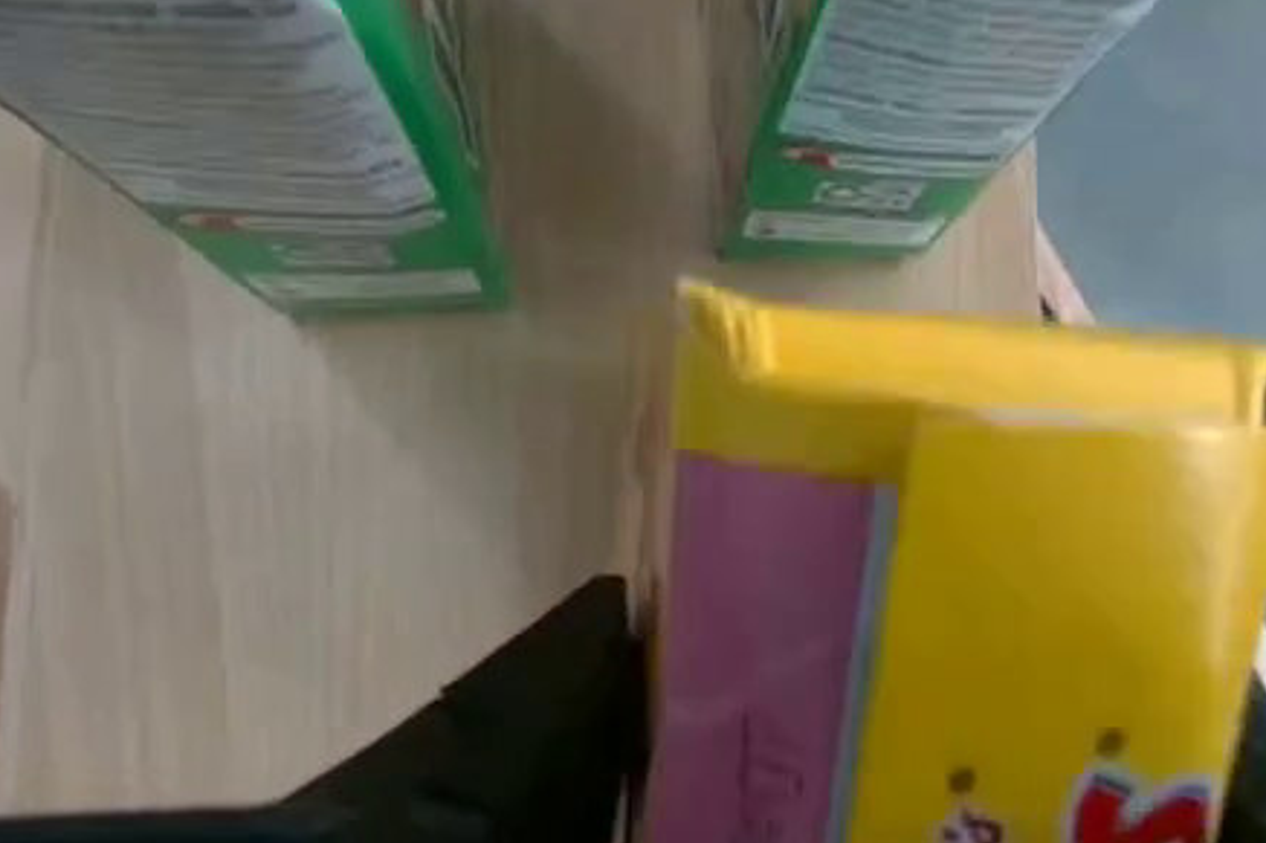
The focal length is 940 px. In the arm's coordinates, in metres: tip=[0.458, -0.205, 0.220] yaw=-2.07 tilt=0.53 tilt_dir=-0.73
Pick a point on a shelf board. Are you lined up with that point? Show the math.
Shelf board: pixel (163, 519)
Where the gripper would land: (825, 622)
Offset right in the image ≈ -0.104 m
Offset up in the image ≈ 0.017 m
Image right, in the arm's axes = (cos(yaw), sin(yaw)) = (cos(-2.07), sin(-2.07)) = (-0.479, -0.878)
Image up, in the arm's axes = (-sin(yaw), cos(yaw)) = (0.878, -0.479)
Move = offset right · image right + offset up · image up = -0.104 · (-0.479, -0.878) + 0.017 · (0.878, -0.479) = (0.065, 0.083) m
Goal = tip + move = (0.458, -0.205) + (0.065, 0.083) = (0.523, -0.122) m
Length of the move = √(0.065² + 0.083²) = 0.105 m
Lined up (within 0.02 m)? 0.105 ≥ 0.02, so no
